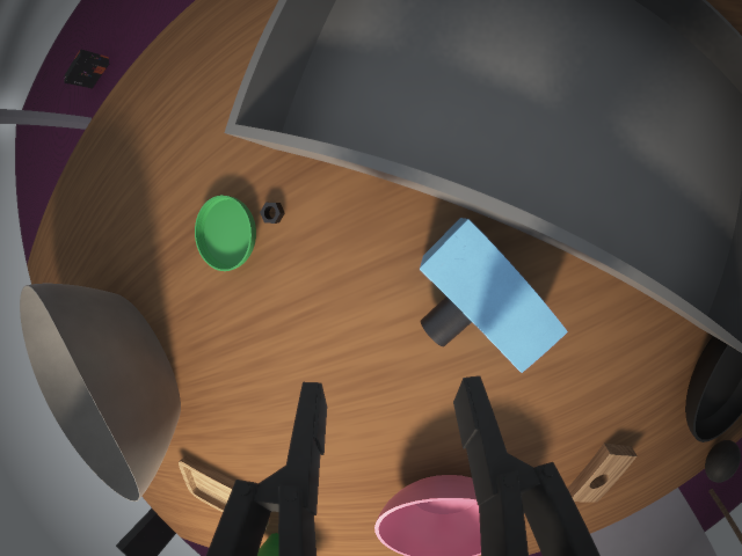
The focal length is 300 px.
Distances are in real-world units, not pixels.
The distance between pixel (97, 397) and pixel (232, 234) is 6 inches.
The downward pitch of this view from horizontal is 73 deg.
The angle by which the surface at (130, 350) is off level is 70 deg.
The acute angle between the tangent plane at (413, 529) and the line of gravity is 31 deg.
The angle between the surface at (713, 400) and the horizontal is 0 deg.
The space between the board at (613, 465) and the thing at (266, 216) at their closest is 12 inches.
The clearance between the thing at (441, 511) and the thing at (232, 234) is 8 inches.
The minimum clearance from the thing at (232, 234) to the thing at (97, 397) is 4 inches.
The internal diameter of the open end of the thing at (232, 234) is 2 inches.
